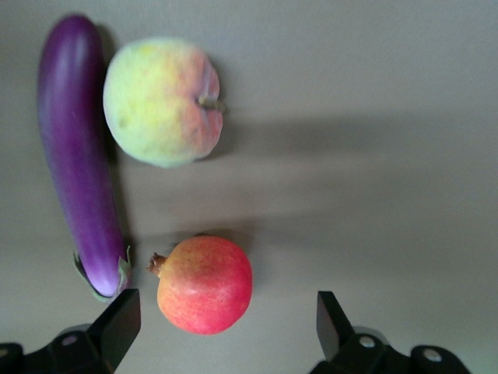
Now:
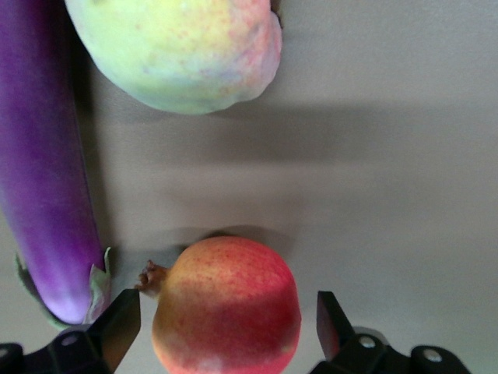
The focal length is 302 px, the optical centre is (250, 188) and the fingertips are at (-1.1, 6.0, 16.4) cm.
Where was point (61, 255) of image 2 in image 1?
[101, 250]
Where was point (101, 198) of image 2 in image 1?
[124, 213]
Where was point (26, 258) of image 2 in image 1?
[80, 252]
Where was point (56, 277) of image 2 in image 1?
[98, 265]
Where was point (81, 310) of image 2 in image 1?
[113, 286]
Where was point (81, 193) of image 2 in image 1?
[112, 212]
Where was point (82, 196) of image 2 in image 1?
[113, 213]
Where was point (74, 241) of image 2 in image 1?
[108, 241]
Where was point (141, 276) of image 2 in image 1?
[150, 262]
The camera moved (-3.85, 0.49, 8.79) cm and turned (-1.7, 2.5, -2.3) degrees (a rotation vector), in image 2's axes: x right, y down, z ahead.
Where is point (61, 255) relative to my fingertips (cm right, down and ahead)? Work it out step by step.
Same point in image 1: (101, 250)
Lens distortion: small
With the camera's turn undone = (101, 250) rotated by (1.7, -2.5, 2.3) degrees = (83, 236)
Disparity in x = 83 - 61 = 22 px
Pixels from centre = 83 - 250 = -167 px
Depth = (focal length * move right - pixels from centre * move ahead) / disparity = (302 * (-3.85) - (-167) * 8.79) / 22 = (-1162.7 - (-1467.93)) / 22 = 305.23 / 22 = 13.9 cm
Right of the camera = (x - centre x) * depth / focal length = (61 - 250) * 13.9 / 302 = -8.7 cm
Down from the camera = (y - centre y) * depth / focal length = (255 - 188) * 13.9 / 302 = 3.1 cm
Offset = (right, down, depth) - fingertips = (-8.7, 3.1, 13.9) - (-1.1, 6.0, 16.4) = (-7.6, -2.9, -2.5) cm
Would closing now pinch that exact spot? no
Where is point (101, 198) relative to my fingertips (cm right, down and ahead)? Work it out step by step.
Same point in image 1: (124, 213)
Lens distortion: small
With the camera's turn undone = (124, 213) rotated by (1.7, -2.5, 2.3) degrees = (108, 199)
Disparity in x = 108 - 101 = 7 px, too small to triangulate
Depth by eye ≈ 17.0 cm
Right of the camera = (x - centre x) * depth / focal length = (101 - 250) * 17.0 / 302 = -8.4 cm
Down from the camera = (y - centre y) * depth / focal length = (198 - 188) * 17.0 / 302 = 0.6 cm
Offset = (right, down, depth) - fingertips = (-8.4, 0.6, 17.0) - (-1.1, 6.0, 16.4) = (-7.3, -5.4, 0.6) cm
Would closing now pinch that exact spot? no
